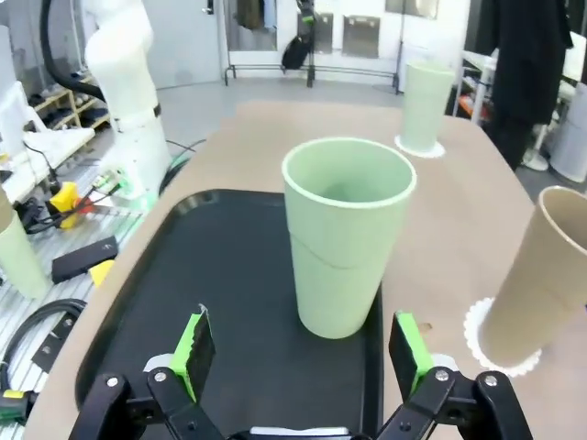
<question>Please identify which of the spot at <160, 166> and the spot at <440, 38> is nearest the camera.</question>
<answer>the spot at <160, 166></answer>
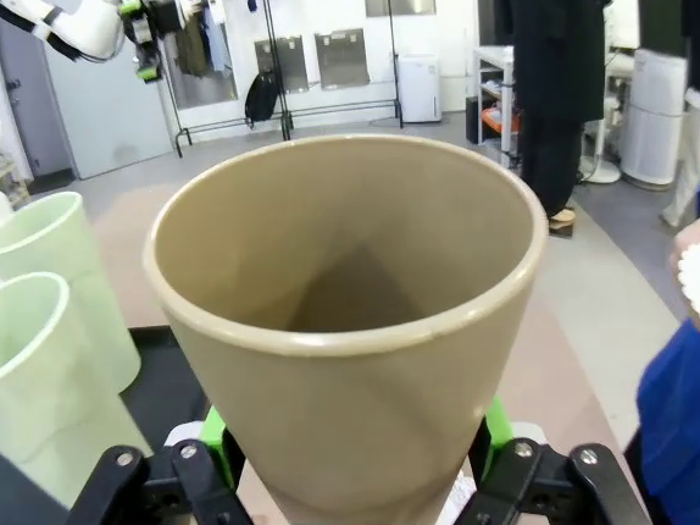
<question>Please identify which of the spot at <165, 492> and the spot at <535, 78> is nearest the camera.</question>
<answer>the spot at <165, 492></answer>
